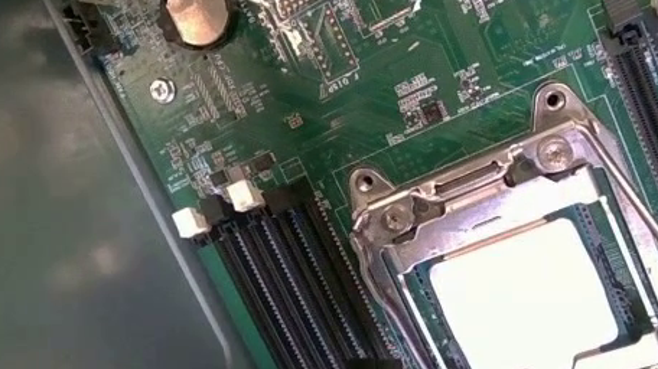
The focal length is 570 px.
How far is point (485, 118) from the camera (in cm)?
15.4
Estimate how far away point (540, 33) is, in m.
0.145
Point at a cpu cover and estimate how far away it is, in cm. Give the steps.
Location: (528, 299)
Endpoints: (454, 336), (600, 279)
Apparent size = √((600 - 454)² + (336 - 279)²) = 157 px
True size ≈ 4.3 cm
Depth = focal length × true size / apparent size = 570 × 4.3 / 157 = 15.6 cm
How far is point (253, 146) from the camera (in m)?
0.174
